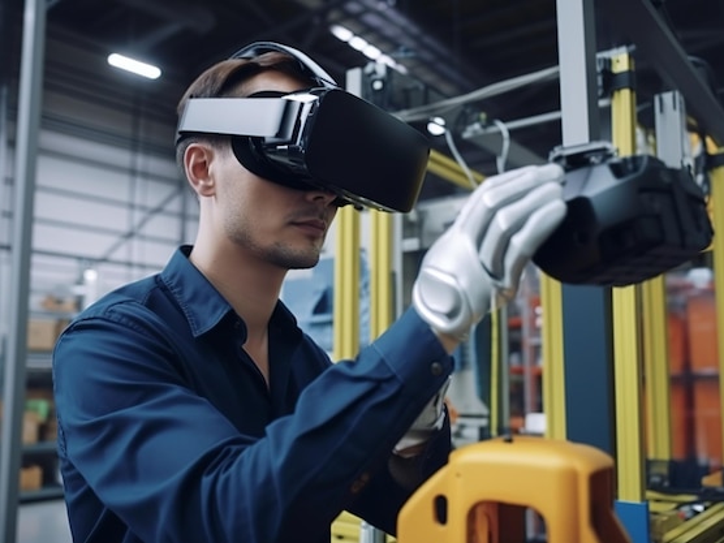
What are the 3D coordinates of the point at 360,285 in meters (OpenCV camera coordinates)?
(-0.01, 0.05, 2.25)

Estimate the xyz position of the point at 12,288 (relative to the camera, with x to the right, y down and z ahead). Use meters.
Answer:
(-1.17, 0.06, 2.38)

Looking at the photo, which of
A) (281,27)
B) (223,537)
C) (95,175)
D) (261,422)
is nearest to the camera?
(223,537)

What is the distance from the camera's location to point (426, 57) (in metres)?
7.11

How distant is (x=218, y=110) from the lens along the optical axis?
3.06ft

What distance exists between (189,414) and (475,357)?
2529mm

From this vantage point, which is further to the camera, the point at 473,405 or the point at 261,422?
the point at 473,405

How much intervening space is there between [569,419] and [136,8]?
277 inches

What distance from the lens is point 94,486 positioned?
767mm

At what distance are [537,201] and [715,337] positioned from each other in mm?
3757

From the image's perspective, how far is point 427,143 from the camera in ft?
3.18

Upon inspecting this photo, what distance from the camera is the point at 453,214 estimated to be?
9.97ft

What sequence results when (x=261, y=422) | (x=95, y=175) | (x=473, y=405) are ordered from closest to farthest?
(x=261, y=422)
(x=473, y=405)
(x=95, y=175)

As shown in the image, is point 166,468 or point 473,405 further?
point 473,405

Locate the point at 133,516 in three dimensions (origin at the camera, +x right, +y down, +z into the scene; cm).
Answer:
(-23, 25, 73)

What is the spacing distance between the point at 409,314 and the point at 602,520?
25cm

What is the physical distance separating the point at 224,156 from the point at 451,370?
0.48m

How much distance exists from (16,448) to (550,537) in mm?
2203

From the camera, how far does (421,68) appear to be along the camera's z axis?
7.31 m

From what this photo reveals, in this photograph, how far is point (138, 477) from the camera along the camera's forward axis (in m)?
0.73

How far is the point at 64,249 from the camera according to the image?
8.34 m

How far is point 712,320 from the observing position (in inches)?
151

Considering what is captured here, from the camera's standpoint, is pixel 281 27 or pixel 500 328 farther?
pixel 281 27
